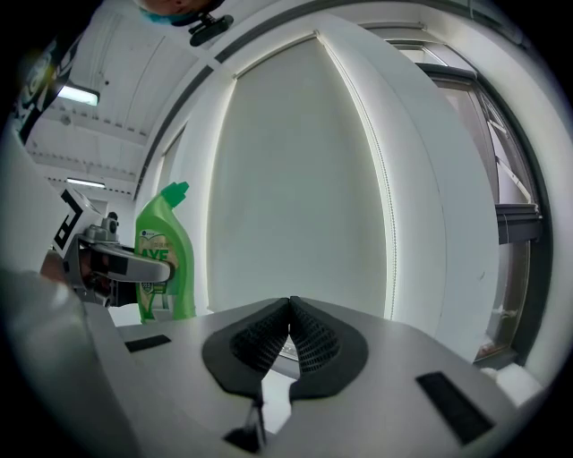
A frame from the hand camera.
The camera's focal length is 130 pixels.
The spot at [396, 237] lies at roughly 11.3 inches from the camera.
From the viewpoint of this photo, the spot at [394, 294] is 11.0 inches away.
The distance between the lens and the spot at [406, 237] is 10.3 inches.
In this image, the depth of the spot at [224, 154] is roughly 26.6 inches.
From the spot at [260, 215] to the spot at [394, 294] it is 19.5 inches.
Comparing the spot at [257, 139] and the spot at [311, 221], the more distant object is the spot at [257, 139].
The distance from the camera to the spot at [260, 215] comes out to 19.7 inches.
